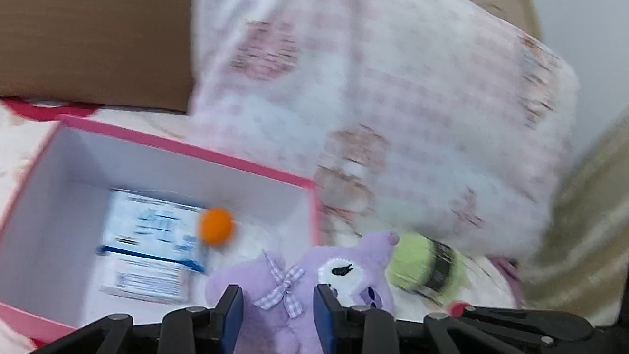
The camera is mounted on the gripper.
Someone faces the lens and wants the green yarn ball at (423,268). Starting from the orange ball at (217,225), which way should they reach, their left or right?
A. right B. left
B. left
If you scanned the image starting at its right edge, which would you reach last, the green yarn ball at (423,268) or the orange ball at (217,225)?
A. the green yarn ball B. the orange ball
B. the orange ball
